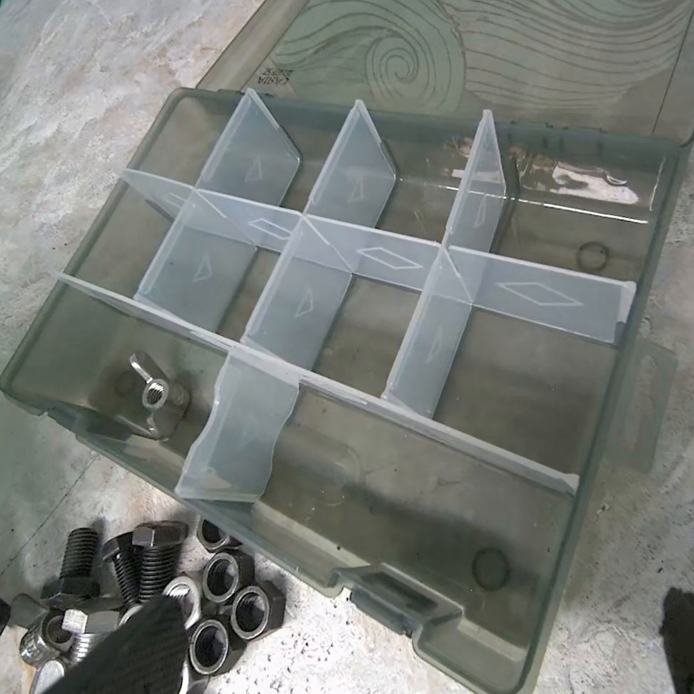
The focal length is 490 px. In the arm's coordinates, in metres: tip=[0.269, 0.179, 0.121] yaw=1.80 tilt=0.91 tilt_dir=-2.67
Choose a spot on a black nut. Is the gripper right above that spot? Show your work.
Black nut: at (258, 604)
Spot straight below the gripper: (496, 594)
Offset right in the image ~ -0.111 m
Offset up in the image ~ -0.004 m
Image right, in the arm's axes = (cos(yaw), sin(yaw)) = (cos(1.80), sin(1.80)) = (-0.227, 0.974)
Image up, in the arm's axes = (-sin(yaw), cos(yaw)) = (-0.974, -0.227)
Move = offset right * image right + offset up * image up = -0.111 * (-0.227, 0.974) + (-0.004) * (-0.974, -0.227) = (0.029, -0.107) m
Goal = tip + move = (0.269, 0.179) + (0.029, -0.107) = (0.298, 0.072) m
Distance to move = sqrt(0.029**2 + (-0.107)**2) = 0.111 m
Lined up (within 0.02 m)? 0.111 >= 0.02, so no
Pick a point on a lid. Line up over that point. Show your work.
Lid: at (550, 24)
Spot straight below the gripper: (496, 594)
Offset right in the image ~ 0.054 m
Offset up in the image ~ 0.290 m
Image right, in the arm's axes = (cos(yaw), sin(yaw)) = (cos(1.80), sin(1.80)) = (-0.227, 0.974)
Image up, in the arm's axes = (-sin(yaw), cos(yaw)) = (-0.974, -0.227)
Move = offset right * image right + offset up * image up = 0.054 * (-0.227, 0.974) + 0.290 * (-0.974, -0.227) = (-0.295, -0.013) m
Goal = tip + move = (0.269, 0.179) + (-0.295, -0.013) = (-0.026, 0.166) m
Distance to move = sqrt((-0.295)**2 + (-0.013)**2) = 0.295 m
Already lined up (within 0.02 m)? 0.295 >= 0.02, so no
